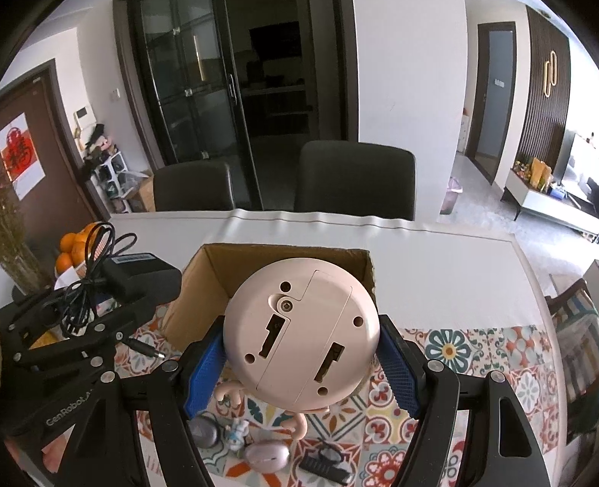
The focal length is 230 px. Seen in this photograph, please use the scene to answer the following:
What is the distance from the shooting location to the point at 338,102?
1266 mm

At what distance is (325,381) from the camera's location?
86 millimetres

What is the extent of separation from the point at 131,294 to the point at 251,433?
0.28 meters

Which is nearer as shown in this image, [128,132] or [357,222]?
[357,222]

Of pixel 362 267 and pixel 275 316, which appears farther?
pixel 362 267

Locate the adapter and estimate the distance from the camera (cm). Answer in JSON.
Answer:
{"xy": [143, 272], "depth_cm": 13.1}

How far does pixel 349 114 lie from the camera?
112.8cm

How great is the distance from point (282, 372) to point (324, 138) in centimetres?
160.4

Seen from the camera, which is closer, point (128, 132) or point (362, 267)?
point (362, 267)

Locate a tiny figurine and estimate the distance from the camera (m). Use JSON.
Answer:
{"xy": [238, 436], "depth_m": 0.232}

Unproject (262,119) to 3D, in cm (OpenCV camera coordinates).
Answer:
(-54.9, -182.1, 307.8)

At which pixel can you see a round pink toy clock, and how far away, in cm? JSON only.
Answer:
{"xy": [302, 330], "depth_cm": 9.0}

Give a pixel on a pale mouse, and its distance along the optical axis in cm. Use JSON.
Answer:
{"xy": [266, 457], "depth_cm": 20.5}

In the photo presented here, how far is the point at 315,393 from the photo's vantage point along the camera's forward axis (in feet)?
0.28

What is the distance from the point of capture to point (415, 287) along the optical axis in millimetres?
413

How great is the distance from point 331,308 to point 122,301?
0.13 metres

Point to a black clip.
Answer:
(325, 465)

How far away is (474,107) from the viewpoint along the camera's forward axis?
2202 mm

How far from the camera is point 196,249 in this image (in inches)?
21.85

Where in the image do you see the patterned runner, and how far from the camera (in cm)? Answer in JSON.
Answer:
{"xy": [469, 349], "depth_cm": 29.9}

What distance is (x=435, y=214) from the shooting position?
4.770 ft

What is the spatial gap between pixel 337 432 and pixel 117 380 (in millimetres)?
308

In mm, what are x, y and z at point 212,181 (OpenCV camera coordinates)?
(-270, -196, 682)
